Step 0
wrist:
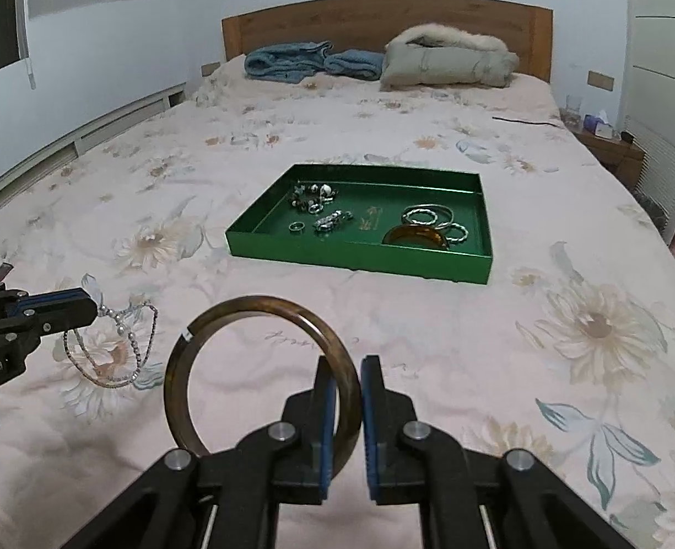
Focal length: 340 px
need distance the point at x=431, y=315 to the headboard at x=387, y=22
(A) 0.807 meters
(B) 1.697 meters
B
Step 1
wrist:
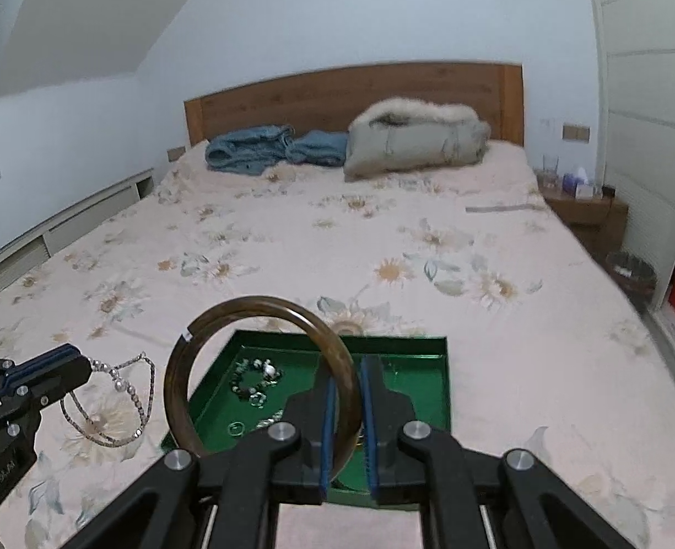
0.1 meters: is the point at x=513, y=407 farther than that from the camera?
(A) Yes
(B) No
A
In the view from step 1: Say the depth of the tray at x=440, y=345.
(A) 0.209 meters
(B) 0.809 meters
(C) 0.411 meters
C
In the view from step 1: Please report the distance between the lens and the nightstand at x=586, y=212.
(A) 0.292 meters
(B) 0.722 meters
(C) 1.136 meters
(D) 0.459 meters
C
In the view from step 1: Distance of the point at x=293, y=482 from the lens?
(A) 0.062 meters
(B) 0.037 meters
A
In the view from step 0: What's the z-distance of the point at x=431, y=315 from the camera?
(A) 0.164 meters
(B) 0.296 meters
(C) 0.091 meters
B
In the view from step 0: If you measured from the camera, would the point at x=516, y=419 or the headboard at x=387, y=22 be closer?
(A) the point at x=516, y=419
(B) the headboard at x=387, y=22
A
